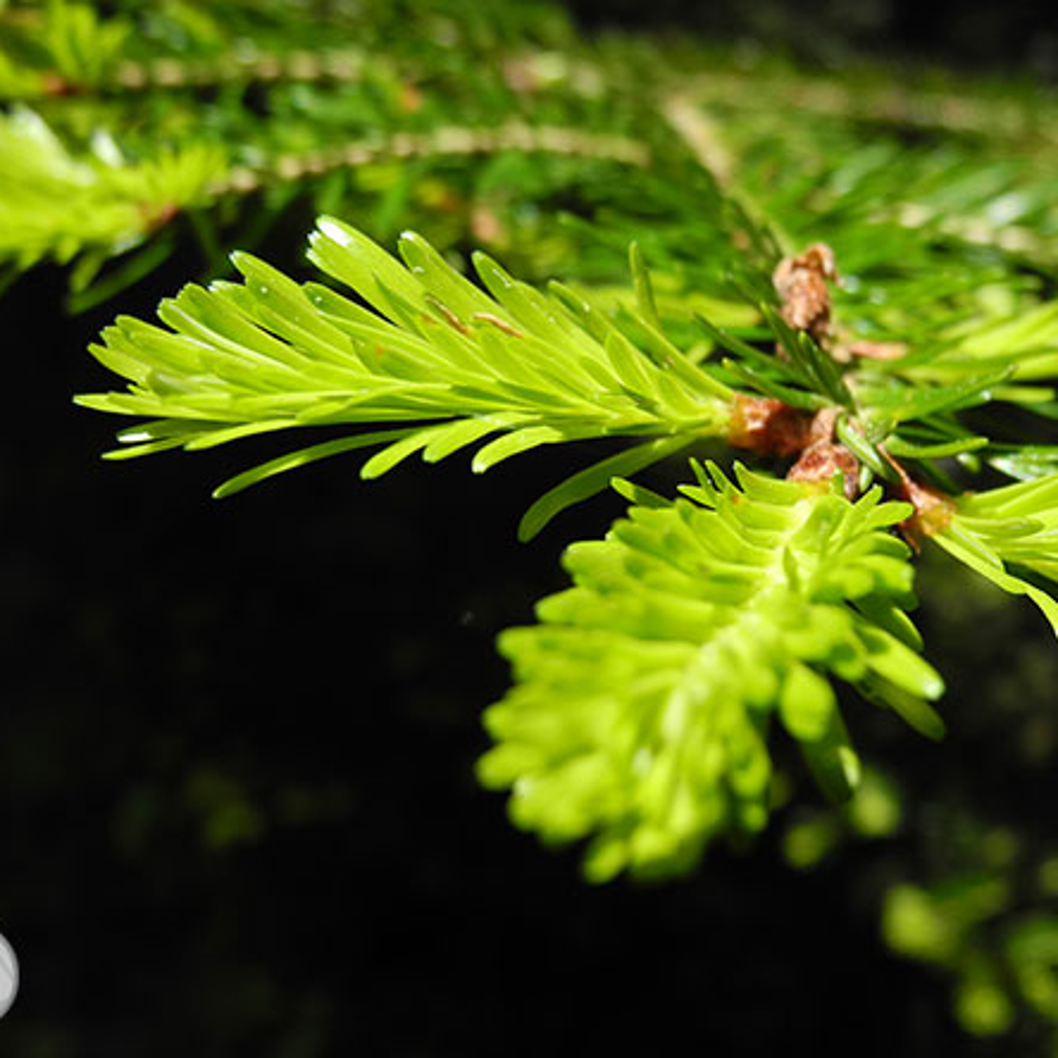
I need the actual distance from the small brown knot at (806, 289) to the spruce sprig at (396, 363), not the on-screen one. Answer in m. Approximately 0.037 m
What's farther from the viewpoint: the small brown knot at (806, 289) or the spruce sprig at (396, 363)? The small brown knot
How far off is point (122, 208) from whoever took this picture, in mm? Approximately 101 mm
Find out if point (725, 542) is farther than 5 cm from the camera Yes
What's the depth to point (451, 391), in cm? Approximately 7.4 cm
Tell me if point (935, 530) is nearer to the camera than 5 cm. No
